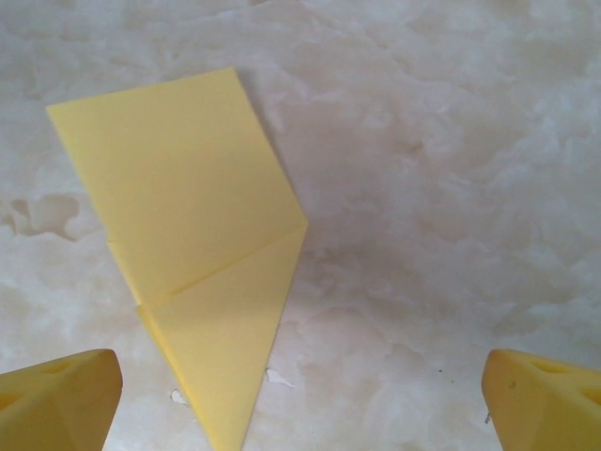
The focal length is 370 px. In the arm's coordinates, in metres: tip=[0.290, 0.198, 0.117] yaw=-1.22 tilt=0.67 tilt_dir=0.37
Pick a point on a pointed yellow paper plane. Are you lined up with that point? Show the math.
Pointed yellow paper plane: at (176, 163)
Going straight down, the gripper lands at: (304, 339)
Gap right in the picture ≈ -0.065 m
Gap up in the picture ≈ 0.088 m
Picture right, in the arm's axes = (cos(yaw), sin(yaw)) = (cos(-1.22), sin(-1.22)) = (0.344, -0.939)
Picture up, in the arm's axes = (-sin(yaw), cos(yaw)) = (0.939, 0.344)
Move = gap right × picture right + gap up × picture up = -0.065 × (0.344, -0.939) + 0.088 × (0.939, 0.344) = (0.060, 0.091) m
Target = tip + move = (0.290, 0.198) + (0.060, 0.091) = (0.350, 0.289) m
Distance to move = √(0.060² + 0.091²) = 0.109 m
Lined up (within 0.02 m)? 0.109 ≥ 0.02, so no
